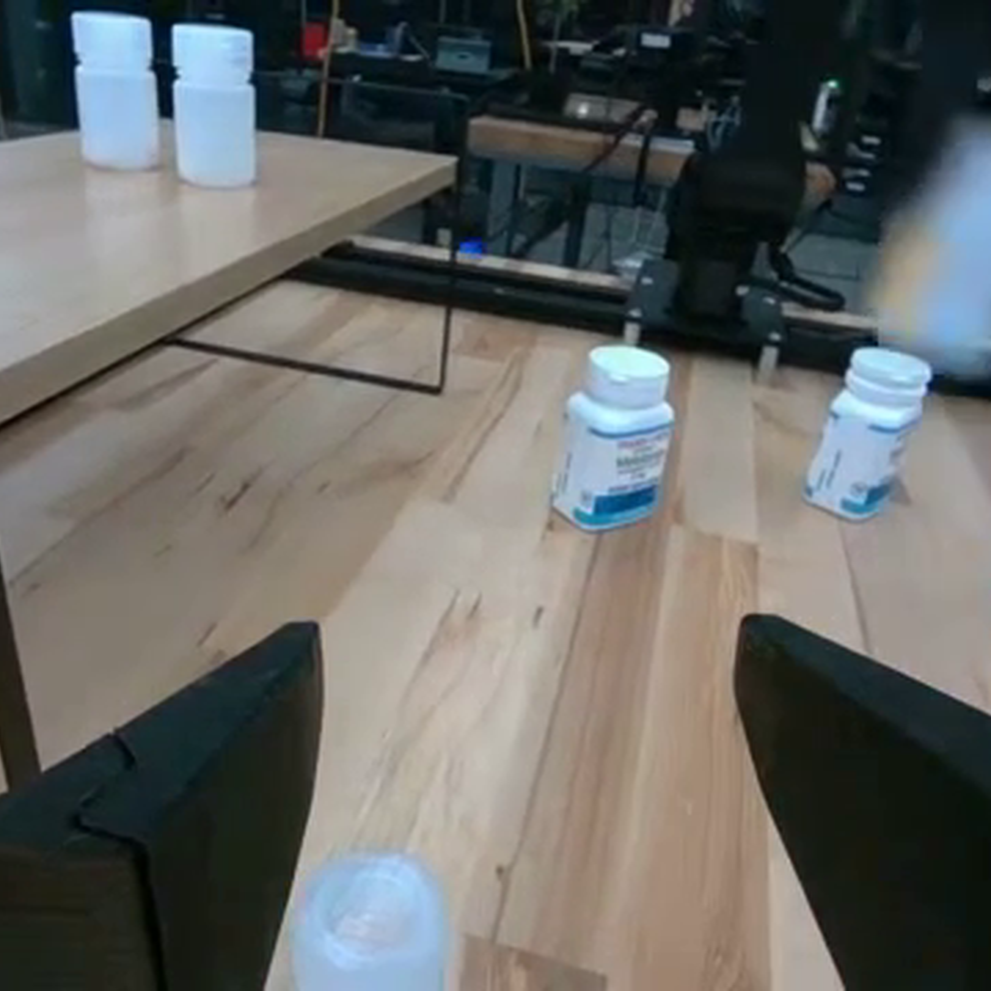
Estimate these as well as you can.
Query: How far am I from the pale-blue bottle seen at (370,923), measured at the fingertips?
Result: About 10.3 cm
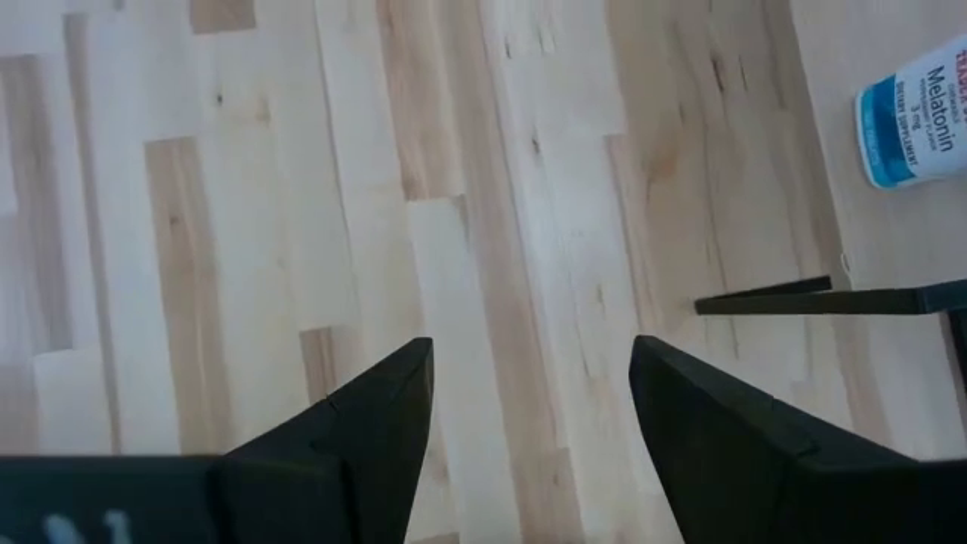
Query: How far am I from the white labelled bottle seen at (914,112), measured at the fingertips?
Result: About 20.4 cm
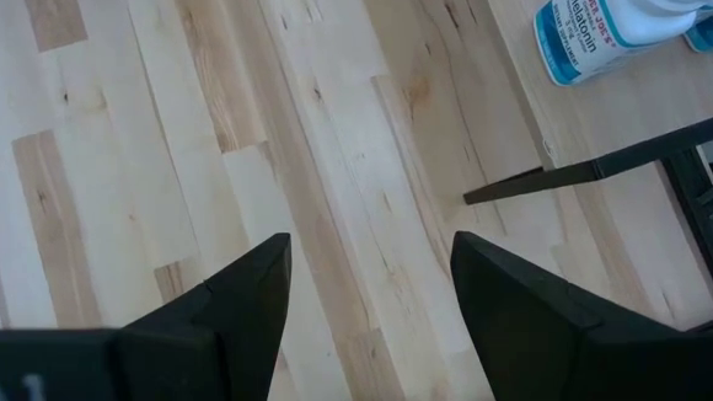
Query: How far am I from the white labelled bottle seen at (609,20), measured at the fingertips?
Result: About 16.8 cm
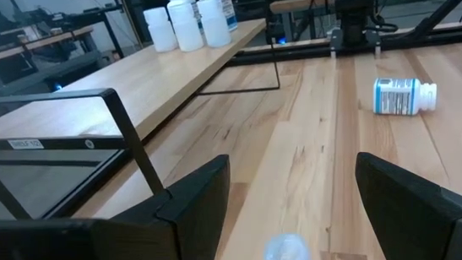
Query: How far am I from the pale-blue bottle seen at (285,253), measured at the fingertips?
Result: About 10.6 cm
